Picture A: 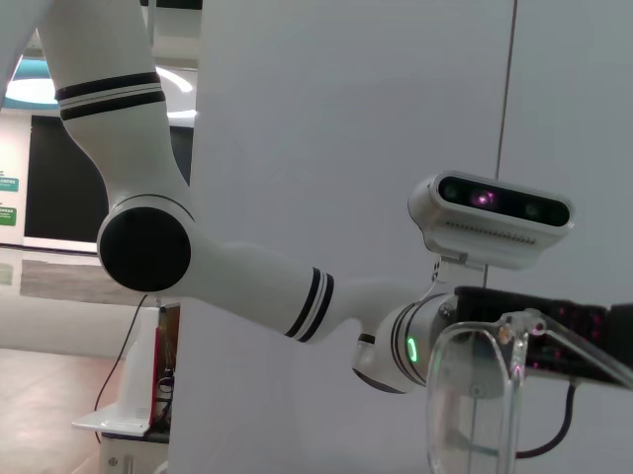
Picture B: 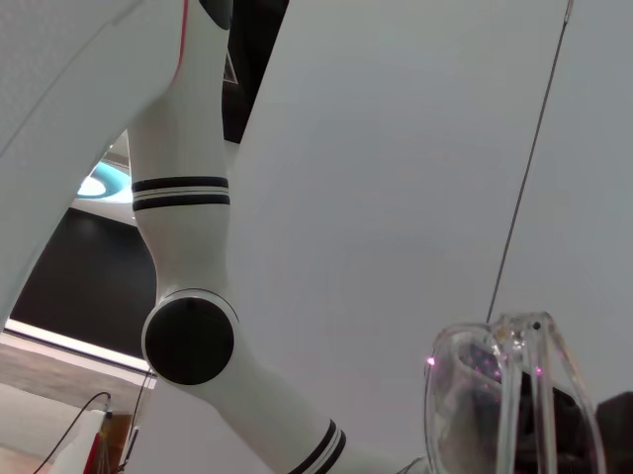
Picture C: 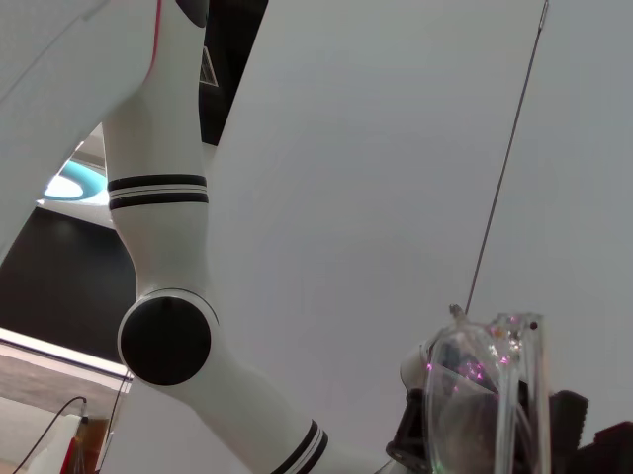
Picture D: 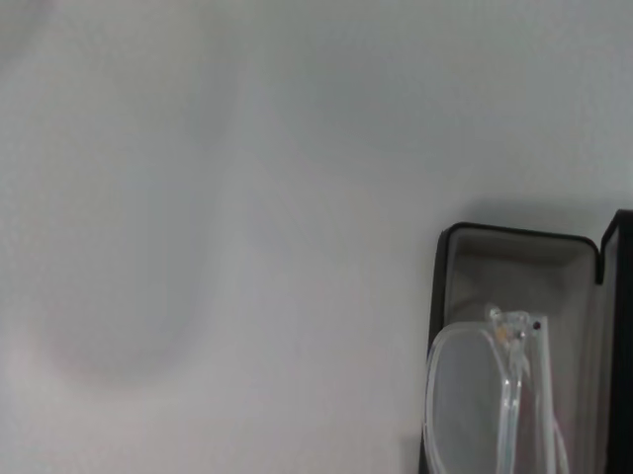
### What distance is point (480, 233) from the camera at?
Depth: 26.0 centimetres.

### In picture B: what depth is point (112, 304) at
Roughly 386.1 centimetres.

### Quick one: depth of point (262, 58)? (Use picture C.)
The camera is 79.8 centimetres from point (262, 58).

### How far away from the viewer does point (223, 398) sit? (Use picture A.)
Roughly 73.8 centimetres.

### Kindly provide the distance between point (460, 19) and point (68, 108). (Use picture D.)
The distance is about 18.7 centimetres.

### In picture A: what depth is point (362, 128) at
Somewhere near 70.8 centimetres.

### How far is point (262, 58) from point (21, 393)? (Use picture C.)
Just about 320.9 centimetres.

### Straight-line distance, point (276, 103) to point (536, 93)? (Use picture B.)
About 34.1 centimetres, straight-line.

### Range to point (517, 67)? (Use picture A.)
Around 69.5 centimetres.

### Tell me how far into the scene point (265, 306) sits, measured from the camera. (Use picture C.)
Around 73.7 centimetres.

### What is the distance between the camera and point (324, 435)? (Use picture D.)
About 26.1 centimetres from the camera.

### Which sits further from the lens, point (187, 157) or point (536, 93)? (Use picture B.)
I'd go with point (536, 93).

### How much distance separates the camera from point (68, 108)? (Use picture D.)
Looks like 26.6 centimetres.

